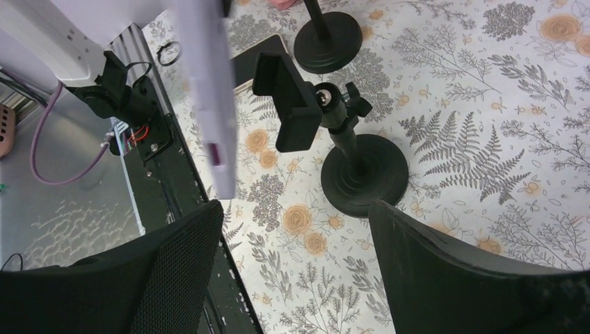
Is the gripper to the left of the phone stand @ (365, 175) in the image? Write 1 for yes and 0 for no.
1
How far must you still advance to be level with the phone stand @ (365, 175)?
The phone stand @ (365, 175) is 6.2 inches ahead.
